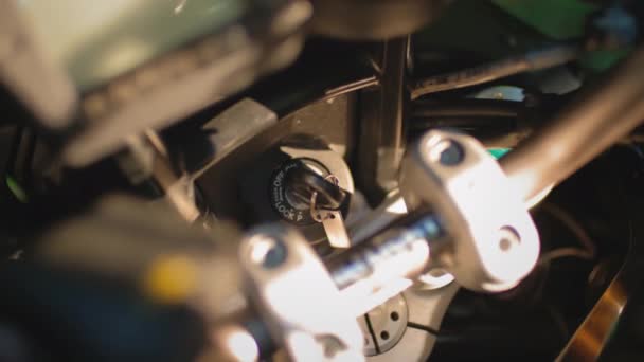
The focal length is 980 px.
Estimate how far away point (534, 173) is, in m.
0.36
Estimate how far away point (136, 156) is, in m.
0.36
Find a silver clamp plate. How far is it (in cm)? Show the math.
Position in the image: (471, 211)
Edge pixels: (425, 134), (516, 283)
Size in pixels = √((516 - 425)² + (283 - 134)²) = 175 px
Physical size ≈ 6.2 cm
Distance = focal length × physical size / size in pixels = 980 × 6.2 / 175 = 34.7 cm
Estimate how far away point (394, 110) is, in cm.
45.0
